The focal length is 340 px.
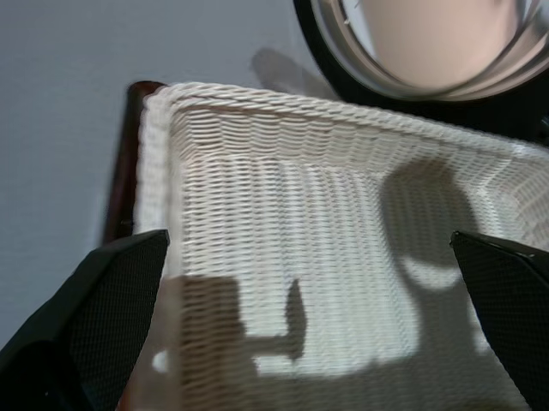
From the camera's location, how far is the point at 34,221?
0.526 m

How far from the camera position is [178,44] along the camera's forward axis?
2.401 ft

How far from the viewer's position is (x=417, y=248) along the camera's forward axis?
316mm

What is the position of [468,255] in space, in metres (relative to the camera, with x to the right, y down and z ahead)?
(0.060, 0.014, 0.102)

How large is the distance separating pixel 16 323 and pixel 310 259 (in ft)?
1.490

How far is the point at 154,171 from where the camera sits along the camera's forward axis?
0.665 feet

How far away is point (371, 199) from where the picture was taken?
31.2 centimetres

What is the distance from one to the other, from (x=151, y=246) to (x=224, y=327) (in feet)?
0.504

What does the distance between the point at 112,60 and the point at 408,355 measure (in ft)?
2.366

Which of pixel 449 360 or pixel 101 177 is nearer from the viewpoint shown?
pixel 449 360

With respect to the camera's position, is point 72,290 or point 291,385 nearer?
point 72,290

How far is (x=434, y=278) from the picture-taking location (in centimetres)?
31.1

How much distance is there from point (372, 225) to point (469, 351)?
0.140 m

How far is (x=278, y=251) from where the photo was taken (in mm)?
266

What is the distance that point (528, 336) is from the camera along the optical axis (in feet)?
0.258

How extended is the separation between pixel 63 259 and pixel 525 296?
0.583m

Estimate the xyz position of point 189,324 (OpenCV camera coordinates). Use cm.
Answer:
(-5.7, 7.8, 22.6)

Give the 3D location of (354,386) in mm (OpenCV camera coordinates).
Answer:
(61, 133, 249)

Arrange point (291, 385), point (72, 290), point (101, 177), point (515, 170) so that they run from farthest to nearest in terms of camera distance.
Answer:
point (101, 177), point (515, 170), point (291, 385), point (72, 290)

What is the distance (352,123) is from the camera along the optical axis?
26.5cm

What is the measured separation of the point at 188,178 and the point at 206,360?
12.7cm

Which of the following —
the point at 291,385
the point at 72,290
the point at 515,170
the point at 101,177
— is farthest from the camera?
the point at 101,177

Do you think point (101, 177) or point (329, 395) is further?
point (101, 177)
